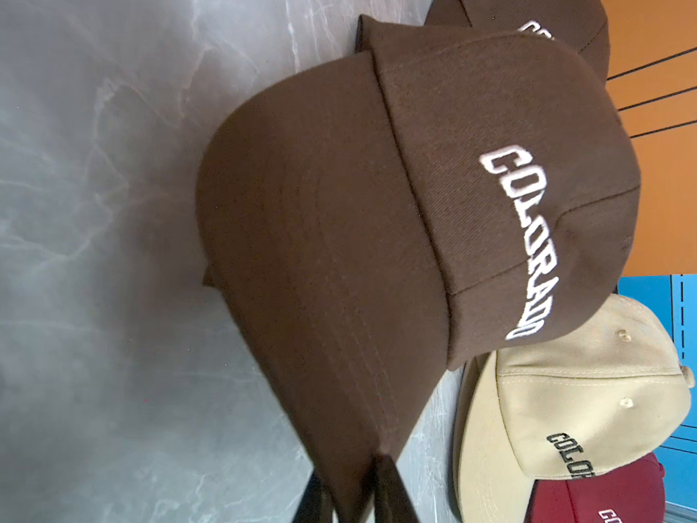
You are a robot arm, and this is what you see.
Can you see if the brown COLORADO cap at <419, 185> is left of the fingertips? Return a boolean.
False
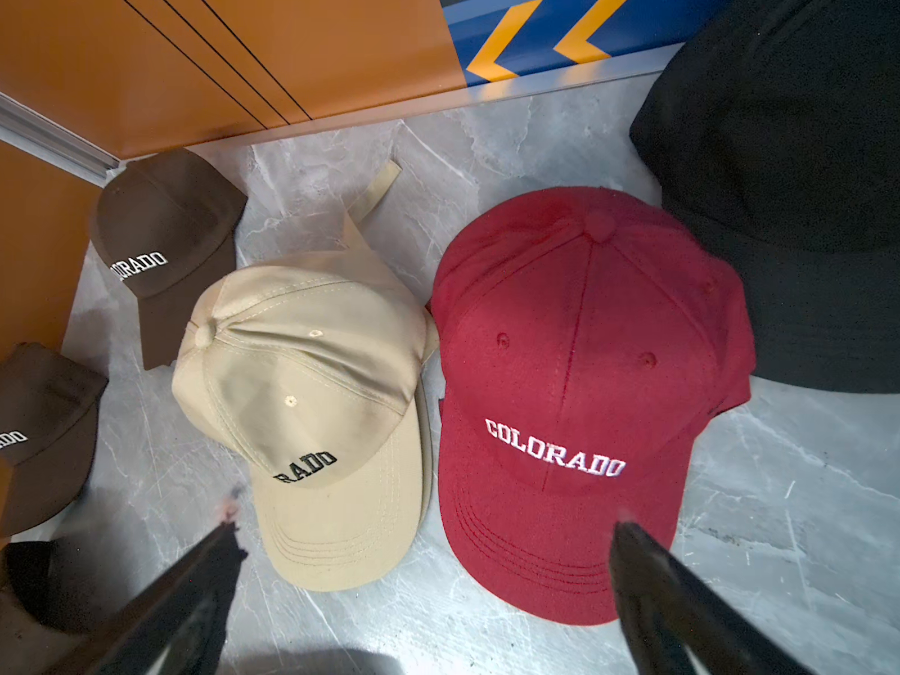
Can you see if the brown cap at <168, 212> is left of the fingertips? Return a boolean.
True
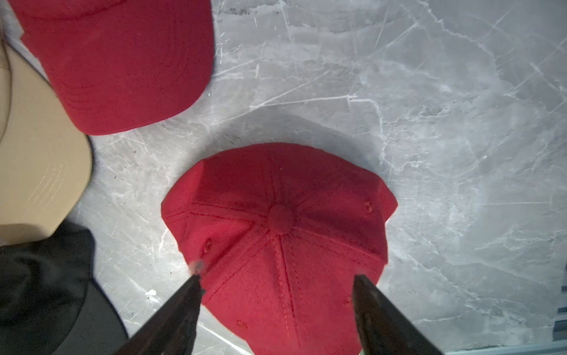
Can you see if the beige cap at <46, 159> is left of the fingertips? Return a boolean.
True
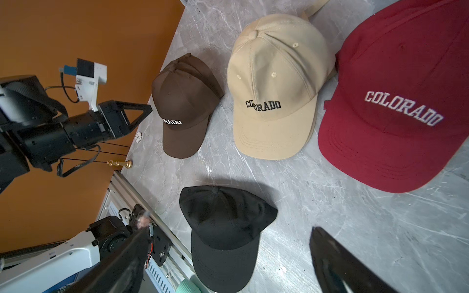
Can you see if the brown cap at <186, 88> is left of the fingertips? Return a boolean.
True
